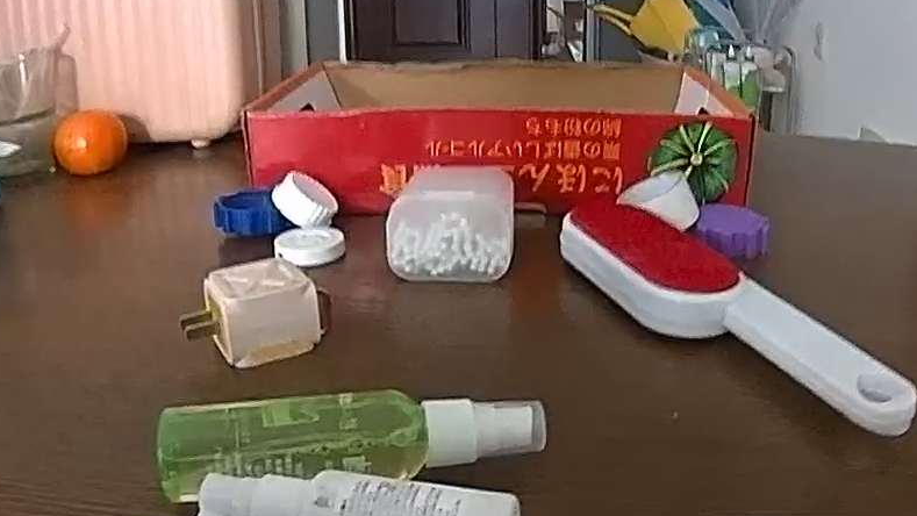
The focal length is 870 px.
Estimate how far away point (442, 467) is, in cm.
30.3
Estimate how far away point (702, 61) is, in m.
2.212
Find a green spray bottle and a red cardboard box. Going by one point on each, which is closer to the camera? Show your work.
Green spray bottle: at (379, 432), depth: about 27.8 cm
Red cardboard box: at (573, 128), depth: about 52.6 cm
Comparison: 27.8 < 52.6
Closer: green spray bottle
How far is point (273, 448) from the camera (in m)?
0.273
